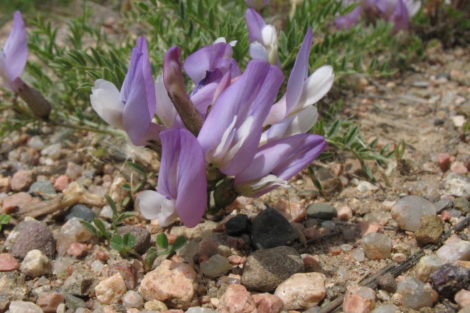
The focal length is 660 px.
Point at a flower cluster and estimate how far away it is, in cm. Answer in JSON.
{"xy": [14, 66], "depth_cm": 13.1}
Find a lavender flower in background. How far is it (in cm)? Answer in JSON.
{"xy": [130, 99], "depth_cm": 9.7}
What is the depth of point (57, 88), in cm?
16.1
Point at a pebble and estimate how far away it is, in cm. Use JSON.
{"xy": [270, 268], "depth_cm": 10.2}
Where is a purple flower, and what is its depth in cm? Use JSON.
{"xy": [240, 118], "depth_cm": 9.6}
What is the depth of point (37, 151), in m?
0.157
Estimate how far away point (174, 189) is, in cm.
9.9
